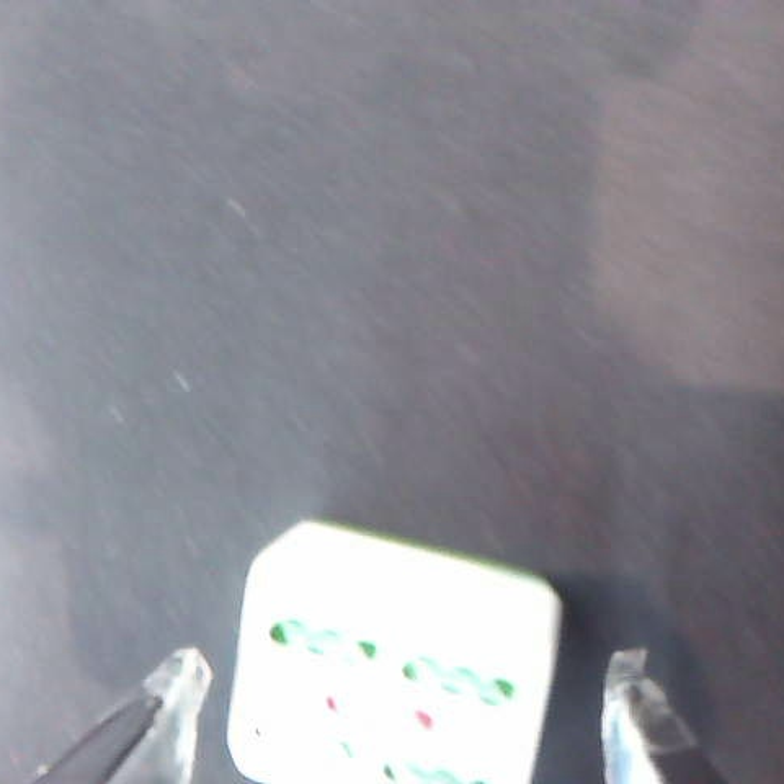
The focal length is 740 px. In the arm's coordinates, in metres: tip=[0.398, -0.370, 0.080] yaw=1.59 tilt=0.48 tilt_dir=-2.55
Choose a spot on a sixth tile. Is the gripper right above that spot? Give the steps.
Sixth tile: at (396, 662)
Where the gripper would land: (427, 648)
Gap right in the picture ≈ -0.005 m
Gap up in the picture ≈ -0.003 m
Picture right, in the arm's axes = (cos(yaw), sin(yaw)) = (cos(1.59), sin(1.59)) = (-0.019, 1.000)
Picture up, in the arm's axes = (-sin(yaw), cos(yaw)) = (-1.000, -0.019)
Move = gap right × picture right + gap up × picture up = -0.005 × (-0.019, 1.000) + (-0.003) × (-1.000, -0.019) = (0.003, -0.005) m
Target = tip + move = (0.398, -0.370) + (0.003, -0.005) = (0.401, -0.375) m
Distance to move = √(0.003² + (-0.005)²) = 0.006 m
Lined up (within 0.02 m)? 0.006 < 0.02, so yes
